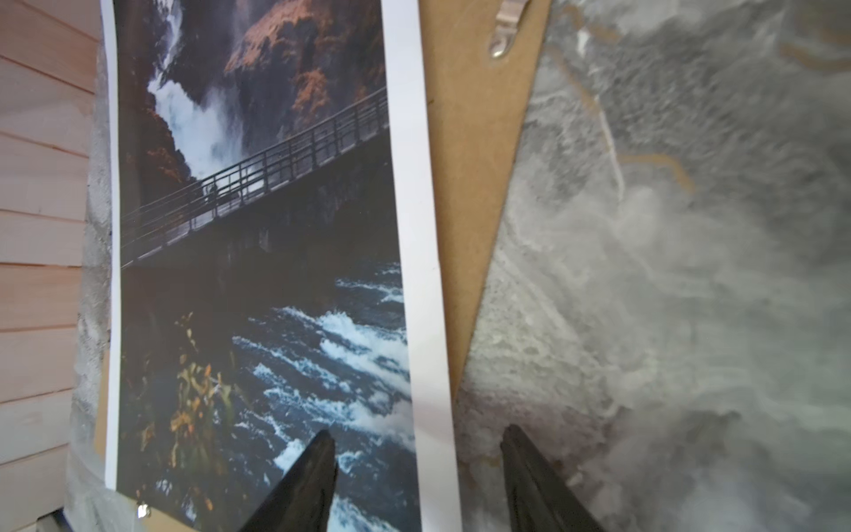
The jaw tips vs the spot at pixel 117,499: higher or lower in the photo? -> higher
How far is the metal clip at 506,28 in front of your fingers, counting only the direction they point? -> about 2.3 in
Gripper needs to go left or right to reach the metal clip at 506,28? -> right
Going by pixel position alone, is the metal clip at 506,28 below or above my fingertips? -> above
